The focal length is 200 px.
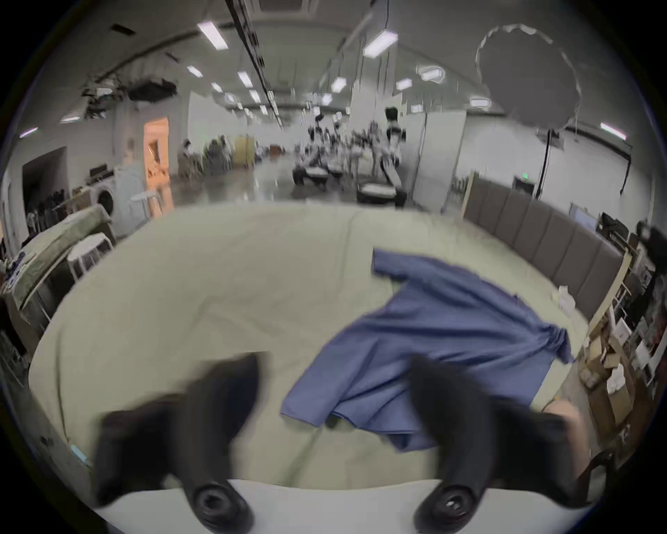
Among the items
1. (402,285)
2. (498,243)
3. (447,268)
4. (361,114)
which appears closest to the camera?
(402,285)

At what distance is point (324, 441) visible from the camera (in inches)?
6.70

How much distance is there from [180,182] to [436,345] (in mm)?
6109

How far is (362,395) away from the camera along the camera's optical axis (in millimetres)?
219

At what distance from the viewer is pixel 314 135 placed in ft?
10.594

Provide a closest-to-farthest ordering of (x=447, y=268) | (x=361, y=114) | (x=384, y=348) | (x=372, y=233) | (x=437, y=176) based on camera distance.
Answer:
(x=384, y=348)
(x=447, y=268)
(x=372, y=233)
(x=437, y=176)
(x=361, y=114)

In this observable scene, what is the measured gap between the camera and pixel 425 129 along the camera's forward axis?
105.14 inches

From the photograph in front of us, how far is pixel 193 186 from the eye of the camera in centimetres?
352.8

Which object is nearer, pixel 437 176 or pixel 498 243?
pixel 498 243

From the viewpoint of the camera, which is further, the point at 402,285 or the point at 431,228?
the point at 431,228

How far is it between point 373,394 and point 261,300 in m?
0.255

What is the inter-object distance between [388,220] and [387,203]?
1.882 m

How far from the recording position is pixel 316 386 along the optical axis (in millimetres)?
220

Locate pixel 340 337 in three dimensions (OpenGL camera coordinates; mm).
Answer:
(10, -109, -297)

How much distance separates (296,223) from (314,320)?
1.533 feet

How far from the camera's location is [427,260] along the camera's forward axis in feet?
1.787

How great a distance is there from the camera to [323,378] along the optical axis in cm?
23.0

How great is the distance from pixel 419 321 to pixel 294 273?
287 mm

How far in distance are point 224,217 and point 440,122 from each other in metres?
3.375

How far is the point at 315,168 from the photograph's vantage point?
3.756 meters

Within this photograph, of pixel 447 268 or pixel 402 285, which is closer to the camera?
pixel 402 285

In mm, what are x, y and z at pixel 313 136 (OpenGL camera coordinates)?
(-392, 2532, -3240)

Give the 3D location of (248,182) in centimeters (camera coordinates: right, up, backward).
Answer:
(-190.1, 189.0, -385.8)
